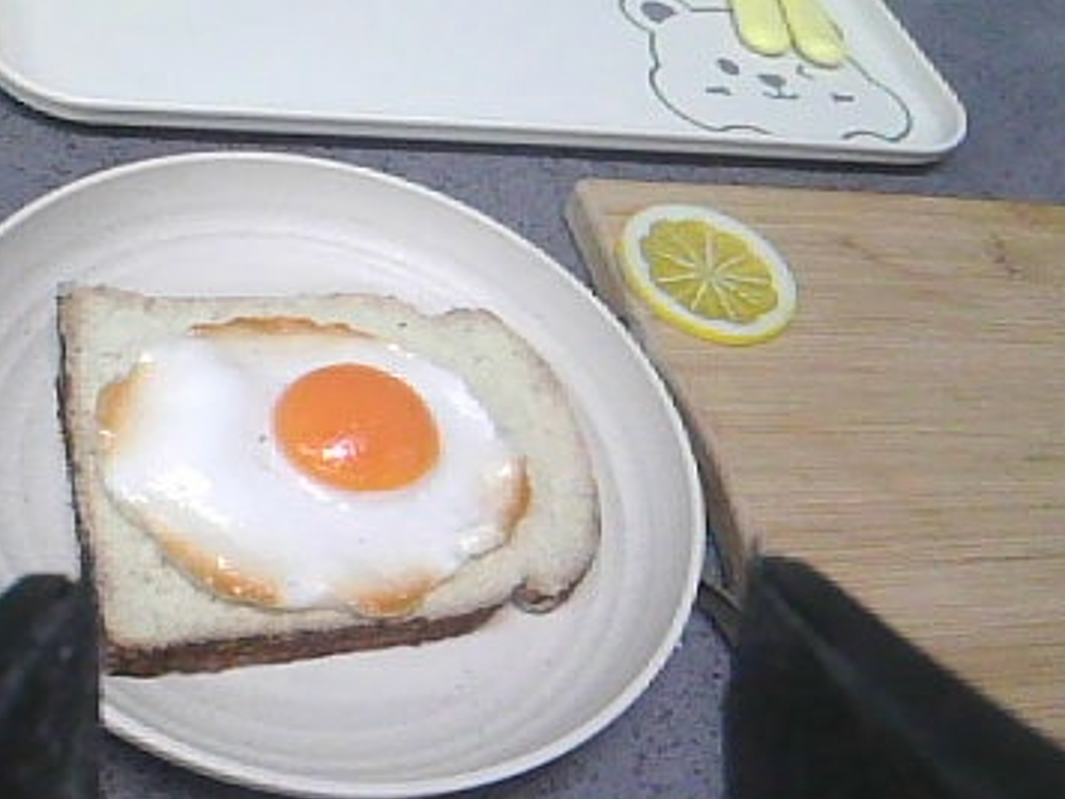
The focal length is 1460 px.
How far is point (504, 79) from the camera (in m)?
0.52
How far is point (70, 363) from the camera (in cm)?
35.9
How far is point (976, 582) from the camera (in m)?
0.40
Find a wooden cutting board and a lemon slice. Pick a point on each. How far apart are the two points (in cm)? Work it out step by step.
Wooden cutting board: pixel (1015, 426), depth ≈ 44.5 cm
Lemon slice: pixel (695, 264), depth ≈ 45.4 cm
Difference in the image plane ≈ 10.6 cm
Depth difference = 45.4 − 44.5 = 0.9 cm
Straight-line distance = √(difference in the image plane² + depth difference²) = √(10.6² + 0.9²) = 10.6 cm
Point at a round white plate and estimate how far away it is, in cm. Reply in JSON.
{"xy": [471, 710], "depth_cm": 33.5}
